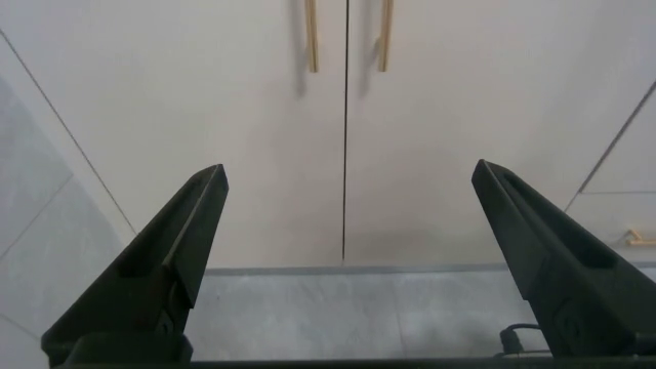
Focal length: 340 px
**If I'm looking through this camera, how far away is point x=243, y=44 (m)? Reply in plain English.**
Relative to the camera, point x=243, y=44 sits at a depth of 0.374 m.

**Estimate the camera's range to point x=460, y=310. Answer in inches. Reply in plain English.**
Along the camera's viewing axis, point x=460, y=310 is 29.5 in out.

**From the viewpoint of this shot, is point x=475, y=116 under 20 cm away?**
Nope

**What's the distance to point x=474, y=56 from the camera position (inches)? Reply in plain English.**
Point x=474, y=56 has a depth from the camera of 15.1 in.

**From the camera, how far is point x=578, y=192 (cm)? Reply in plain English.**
From the viewpoint of this photo, point x=578, y=192 is 54.9 cm away.

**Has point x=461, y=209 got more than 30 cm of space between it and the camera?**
Yep

